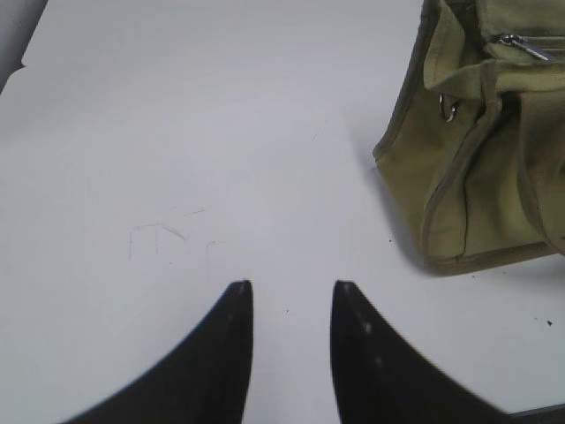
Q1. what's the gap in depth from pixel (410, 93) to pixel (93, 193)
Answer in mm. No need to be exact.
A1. ~134 mm

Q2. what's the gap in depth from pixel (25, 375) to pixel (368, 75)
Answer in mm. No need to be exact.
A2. ~245 mm

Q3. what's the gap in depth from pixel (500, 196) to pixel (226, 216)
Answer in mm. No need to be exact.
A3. ~97 mm

